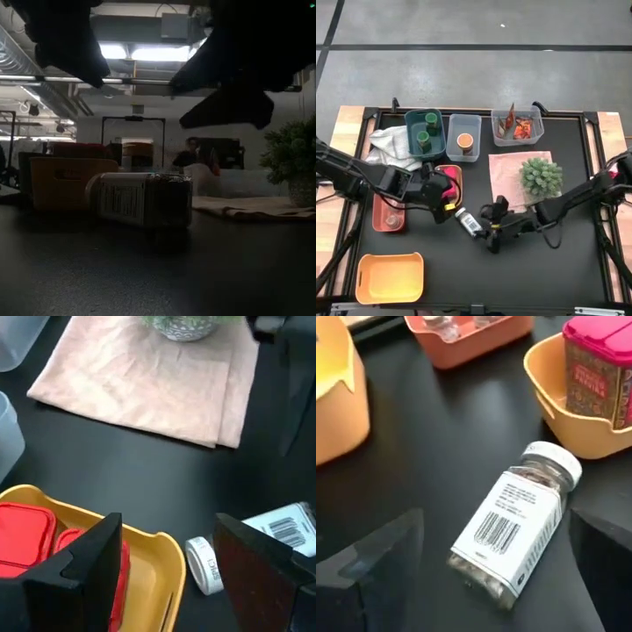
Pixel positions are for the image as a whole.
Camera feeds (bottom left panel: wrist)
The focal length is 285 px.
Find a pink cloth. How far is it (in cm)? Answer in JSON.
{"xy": [147, 387], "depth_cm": 33.2}
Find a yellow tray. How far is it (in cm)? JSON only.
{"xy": [155, 553], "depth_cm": 24.2}
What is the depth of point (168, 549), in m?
0.219
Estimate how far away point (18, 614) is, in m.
0.036
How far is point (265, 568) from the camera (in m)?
0.066
